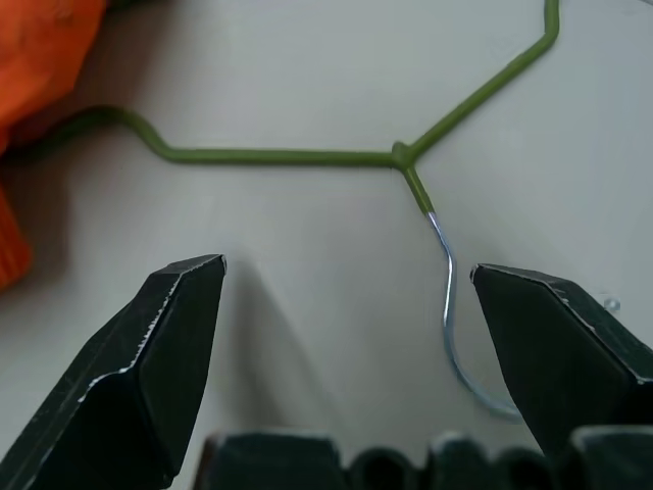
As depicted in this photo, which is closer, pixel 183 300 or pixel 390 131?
pixel 183 300

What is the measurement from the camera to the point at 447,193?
12.4 centimetres

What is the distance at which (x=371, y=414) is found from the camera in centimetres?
10.8

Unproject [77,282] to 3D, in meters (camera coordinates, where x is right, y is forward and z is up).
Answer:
(-0.066, 0.107, -0.011)

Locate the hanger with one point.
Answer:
(305,157)

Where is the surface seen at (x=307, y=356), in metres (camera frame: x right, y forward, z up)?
(-0.004, 0.110, -0.031)

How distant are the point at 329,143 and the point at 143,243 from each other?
6.1cm

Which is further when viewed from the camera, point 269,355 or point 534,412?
point 269,355

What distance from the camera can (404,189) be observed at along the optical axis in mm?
124

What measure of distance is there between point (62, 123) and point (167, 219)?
0.041 m

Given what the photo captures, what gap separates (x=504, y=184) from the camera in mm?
127

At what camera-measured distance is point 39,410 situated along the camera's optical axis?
5.5 cm

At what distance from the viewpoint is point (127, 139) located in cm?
11.7

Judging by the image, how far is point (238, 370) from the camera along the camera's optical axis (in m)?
0.108

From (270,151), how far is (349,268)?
4.2cm

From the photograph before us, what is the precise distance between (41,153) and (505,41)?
15.2 cm

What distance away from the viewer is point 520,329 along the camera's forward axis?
0.081 metres
